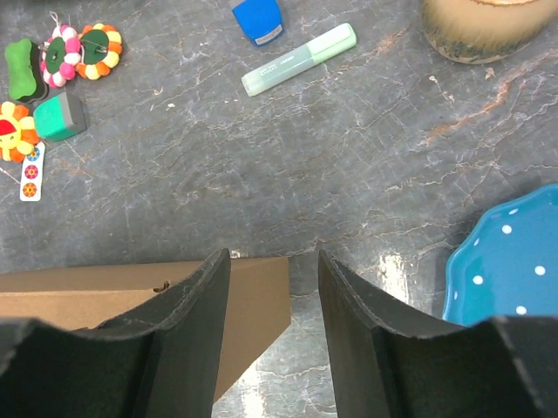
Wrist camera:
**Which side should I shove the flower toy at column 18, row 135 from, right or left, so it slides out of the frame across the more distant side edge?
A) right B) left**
B) left

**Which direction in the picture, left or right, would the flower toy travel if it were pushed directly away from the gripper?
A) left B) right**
A) left

